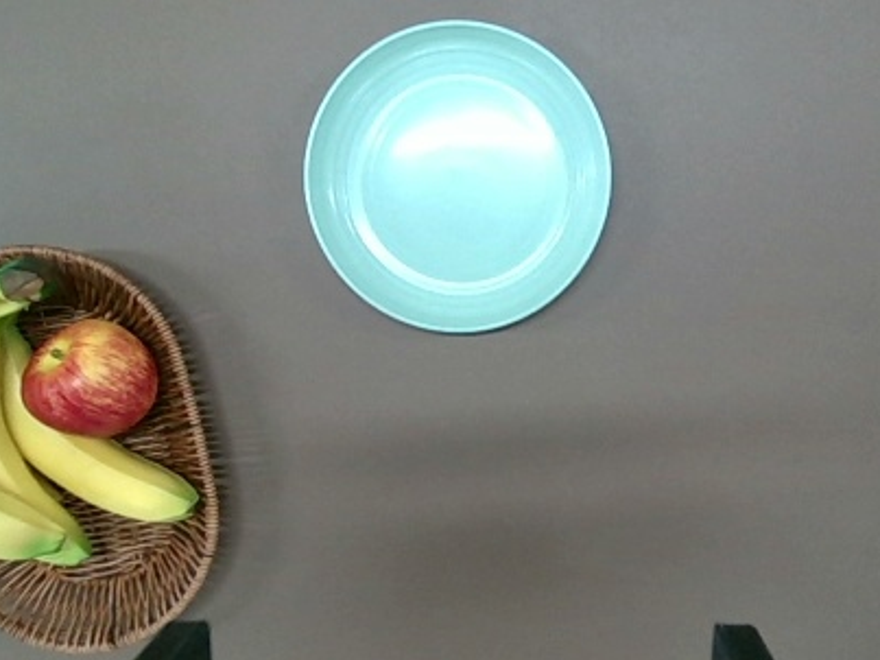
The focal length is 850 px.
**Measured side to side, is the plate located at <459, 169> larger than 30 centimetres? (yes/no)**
no

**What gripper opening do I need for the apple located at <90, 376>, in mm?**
roughly 73 millimetres

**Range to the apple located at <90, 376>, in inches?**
I'd say 20.1 inches.

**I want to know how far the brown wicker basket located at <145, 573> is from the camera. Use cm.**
Close to 58.8 centimetres.

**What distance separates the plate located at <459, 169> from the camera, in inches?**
22.1 inches, roughly.

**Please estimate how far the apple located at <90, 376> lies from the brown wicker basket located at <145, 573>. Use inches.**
My estimate is 6.4 inches.

